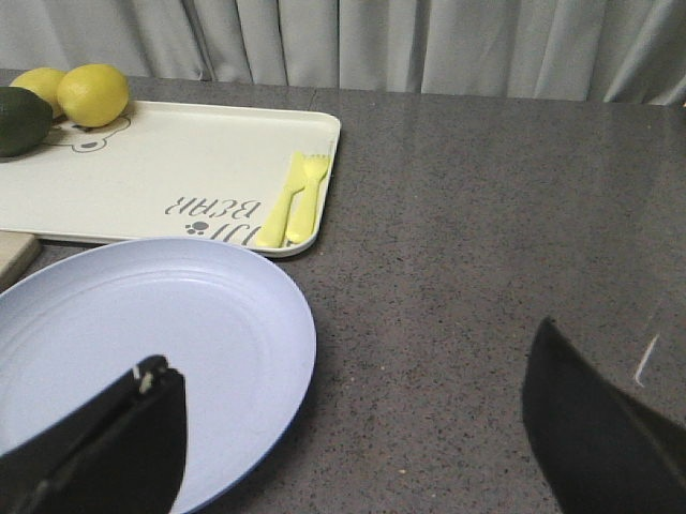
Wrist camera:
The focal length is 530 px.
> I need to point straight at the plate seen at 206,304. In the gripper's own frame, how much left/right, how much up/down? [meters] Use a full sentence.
In the tool frame, pointing the fingers straight at the plate seen at 206,304 calls for a shift of 0.104 m to the left and 0.108 m down.
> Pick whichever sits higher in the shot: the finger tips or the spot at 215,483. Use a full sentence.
In the shot, the finger tips appear higher than the spot at 215,483.
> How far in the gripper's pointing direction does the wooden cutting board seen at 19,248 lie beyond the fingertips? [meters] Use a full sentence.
The gripper's remaining advance to be level with the wooden cutting board seen at 19,248 is 0.294 m.
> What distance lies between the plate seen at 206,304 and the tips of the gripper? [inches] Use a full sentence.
The gap between the jaw tips and the plate seen at 206,304 is about 11.5 in.
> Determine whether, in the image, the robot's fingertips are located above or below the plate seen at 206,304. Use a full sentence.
In the image, the robot's fingertips are below the plate seen at 206,304.
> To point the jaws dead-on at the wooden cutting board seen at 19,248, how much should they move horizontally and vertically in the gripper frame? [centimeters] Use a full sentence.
To line the gripper up with the wooden cutting board seen at 19,248 in its own frame, it should move 25.8 cm to the left and 8.0 cm down.
